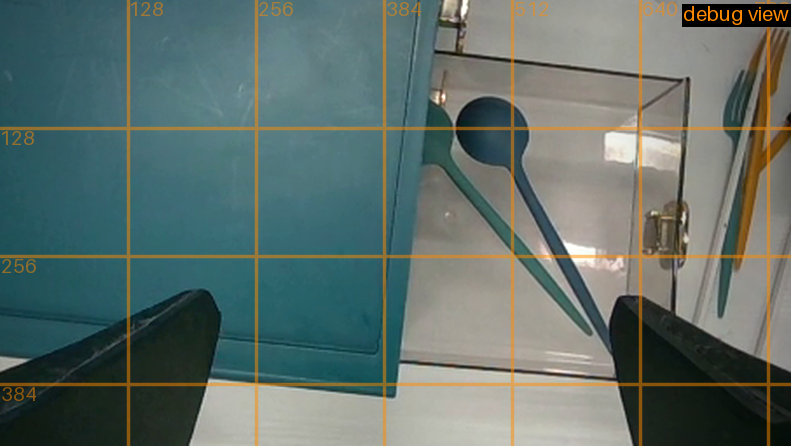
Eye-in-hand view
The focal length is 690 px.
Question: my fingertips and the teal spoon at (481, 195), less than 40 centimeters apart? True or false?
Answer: True.

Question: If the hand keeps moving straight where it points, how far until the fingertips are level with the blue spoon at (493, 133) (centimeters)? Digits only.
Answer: 20.7

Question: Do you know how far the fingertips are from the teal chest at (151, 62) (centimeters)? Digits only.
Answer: 16.6

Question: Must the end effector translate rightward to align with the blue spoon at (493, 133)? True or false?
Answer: True.

